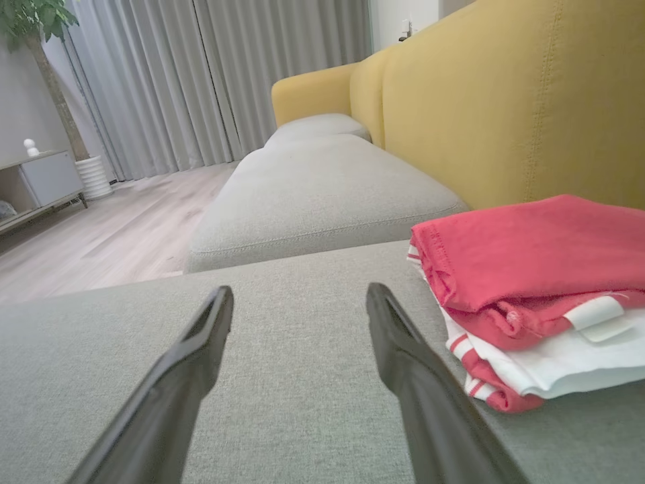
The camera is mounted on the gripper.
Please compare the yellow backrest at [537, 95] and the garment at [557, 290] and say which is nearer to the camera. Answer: the garment
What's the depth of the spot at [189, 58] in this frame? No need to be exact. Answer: about 3.3 metres
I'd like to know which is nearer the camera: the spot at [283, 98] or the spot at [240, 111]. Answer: the spot at [283, 98]
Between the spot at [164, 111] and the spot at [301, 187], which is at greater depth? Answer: the spot at [164, 111]
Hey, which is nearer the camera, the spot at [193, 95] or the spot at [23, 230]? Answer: the spot at [23, 230]
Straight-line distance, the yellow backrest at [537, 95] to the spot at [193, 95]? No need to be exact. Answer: about 3.6 metres
